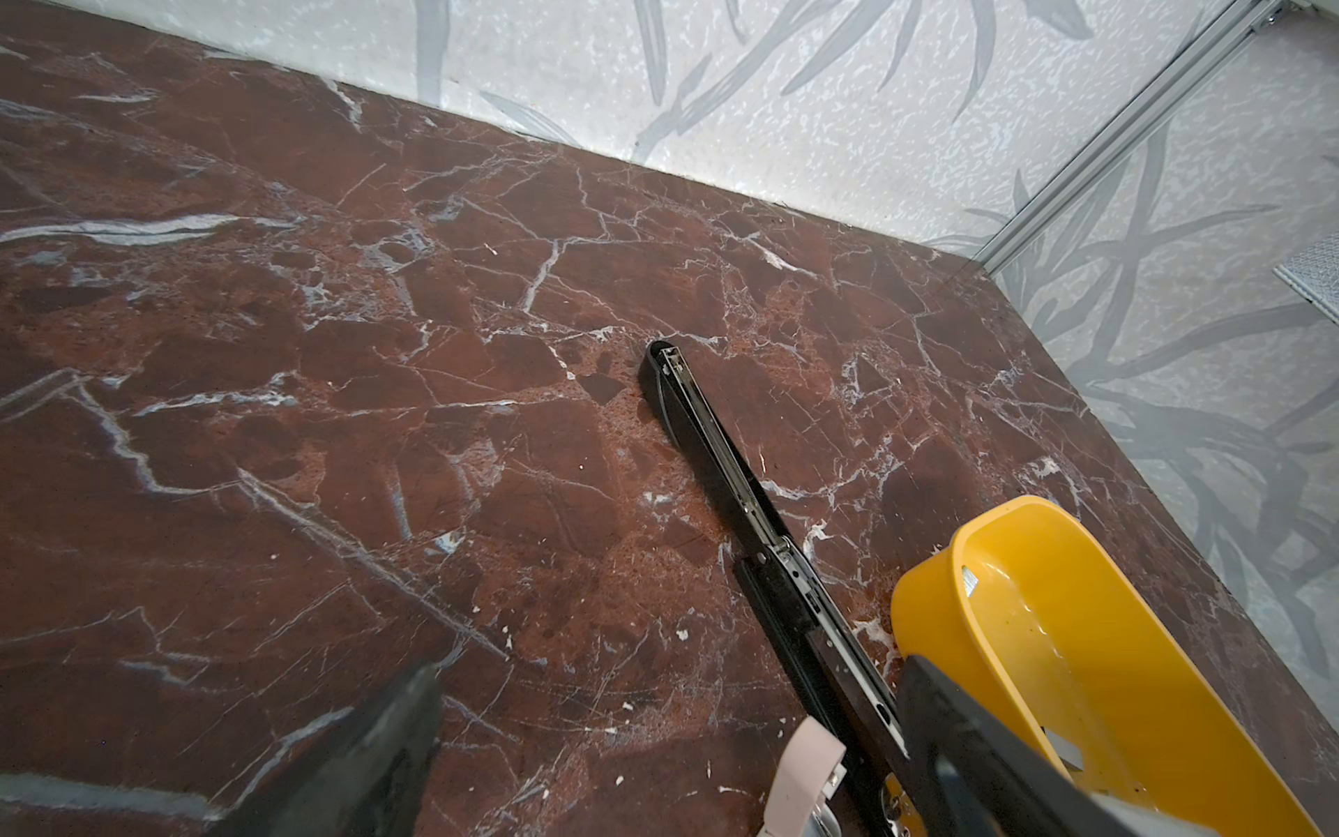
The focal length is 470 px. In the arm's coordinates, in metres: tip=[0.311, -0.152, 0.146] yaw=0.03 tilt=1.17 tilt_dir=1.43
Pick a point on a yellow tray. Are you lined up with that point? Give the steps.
Yellow tray: at (1020, 608)
Spot straight below the gripper: (536, 755)
Gap right in the picture ≈ 0.337 m
Gap up in the picture ≈ 0.091 m
Picture right, in the arm's axes = (cos(yaw), sin(yaw)) = (cos(0.03), sin(0.03)) = (1.000, 0.030)
Picture up, in the arm's axes = (-sin(yaw), cos(yaw)) = (-0.030, 1.000)
Move = gap right * picture right + gap up * picture up = 0.337 * (1.000, 0.030) + 0.091 * (-0.030, 1.000) = (0.334, 0.101) m
New position = tip + move = (0.311, -0.152) + (0.334, 0.101) = (0.645, -0.051) m
Length of the move = sqrt(0.334^2 + 0.101^2) = 0.349 m
Lined up (within 0.02 m)? 0.349 >= 0.02, so no
